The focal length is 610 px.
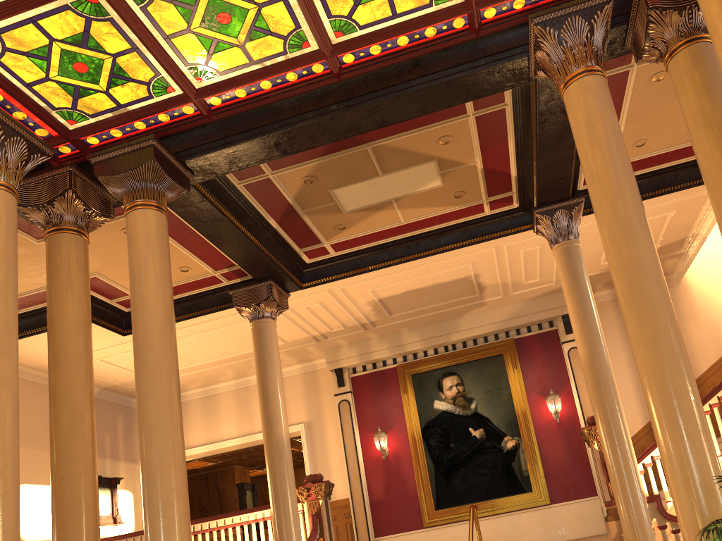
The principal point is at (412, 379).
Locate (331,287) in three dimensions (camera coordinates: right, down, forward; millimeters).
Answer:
(-1319, -1525, 10169)

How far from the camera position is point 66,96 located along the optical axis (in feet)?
16.9

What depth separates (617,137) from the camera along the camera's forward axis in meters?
4.67

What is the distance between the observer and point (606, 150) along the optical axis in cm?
464

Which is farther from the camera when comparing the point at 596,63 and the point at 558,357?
the point at 558,357

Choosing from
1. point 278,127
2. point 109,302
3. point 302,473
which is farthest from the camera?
point 302,473

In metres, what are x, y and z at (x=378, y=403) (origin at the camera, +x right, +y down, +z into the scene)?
(-0.64, 0.51, 13.09)

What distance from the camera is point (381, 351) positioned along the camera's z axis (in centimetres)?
1293

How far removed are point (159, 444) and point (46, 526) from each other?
25.3ft

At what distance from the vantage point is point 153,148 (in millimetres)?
5378

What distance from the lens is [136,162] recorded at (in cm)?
539

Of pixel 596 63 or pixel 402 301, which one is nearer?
pixel 596 63

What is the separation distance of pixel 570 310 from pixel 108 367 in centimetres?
888

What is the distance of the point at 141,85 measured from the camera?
17.0 feet

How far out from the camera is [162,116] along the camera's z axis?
220 inches

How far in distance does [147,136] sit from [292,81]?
1487mm

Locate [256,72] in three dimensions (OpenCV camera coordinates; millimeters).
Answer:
(-1349, -2639, 5257)

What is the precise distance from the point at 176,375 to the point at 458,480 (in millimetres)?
8056

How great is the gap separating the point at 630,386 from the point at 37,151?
10.7m

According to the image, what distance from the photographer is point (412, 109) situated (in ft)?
18.6

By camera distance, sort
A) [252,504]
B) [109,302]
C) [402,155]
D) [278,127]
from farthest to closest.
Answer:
[252,504], [109,302], [402,155], [278,127]

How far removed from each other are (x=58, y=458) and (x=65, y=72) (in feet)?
10.2

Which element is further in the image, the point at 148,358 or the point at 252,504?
the point at 252,504
